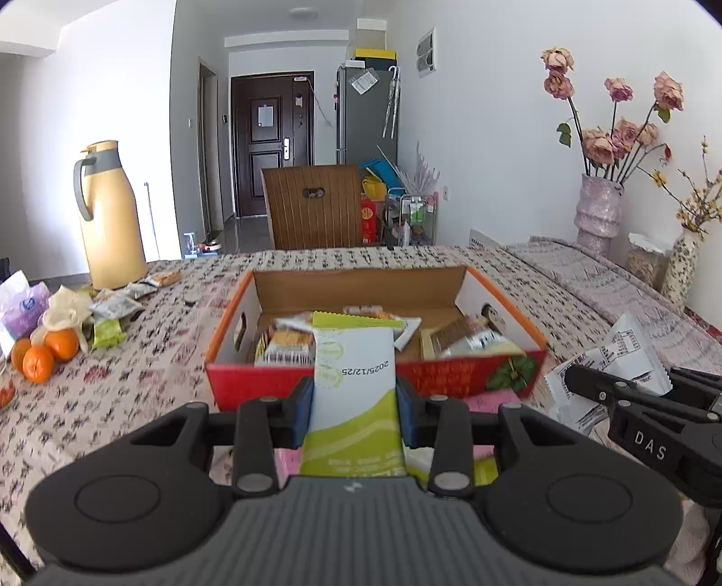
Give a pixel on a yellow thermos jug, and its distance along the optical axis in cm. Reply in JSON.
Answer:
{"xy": [110, 216], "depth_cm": 52.6}

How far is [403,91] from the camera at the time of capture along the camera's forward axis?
254.5cm

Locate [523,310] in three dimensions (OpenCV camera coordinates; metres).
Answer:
(0.277, 0.014, 0.509)

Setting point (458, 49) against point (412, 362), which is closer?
point (412, 362)

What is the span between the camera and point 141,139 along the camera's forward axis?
2.112 metres

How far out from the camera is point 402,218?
7.101 feet

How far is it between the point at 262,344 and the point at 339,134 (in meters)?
2.965

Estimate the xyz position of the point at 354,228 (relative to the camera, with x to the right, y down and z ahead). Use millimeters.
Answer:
(-5, -296, 1336)

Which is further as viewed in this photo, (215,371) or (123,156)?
(123,156)

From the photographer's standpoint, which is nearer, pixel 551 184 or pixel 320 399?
pixel 320 399

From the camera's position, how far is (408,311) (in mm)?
503

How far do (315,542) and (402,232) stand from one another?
2257 mm

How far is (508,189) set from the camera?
1307mm

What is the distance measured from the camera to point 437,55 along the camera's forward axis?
1737 millimetres

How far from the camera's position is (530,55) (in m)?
0.921

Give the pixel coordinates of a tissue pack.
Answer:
(22, 309)

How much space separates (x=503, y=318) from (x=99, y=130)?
319.1 centimetres

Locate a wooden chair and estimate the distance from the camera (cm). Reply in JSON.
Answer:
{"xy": [315, 208], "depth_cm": 125.3}

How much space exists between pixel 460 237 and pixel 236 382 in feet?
5.784

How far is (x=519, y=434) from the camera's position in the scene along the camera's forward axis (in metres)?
0.075
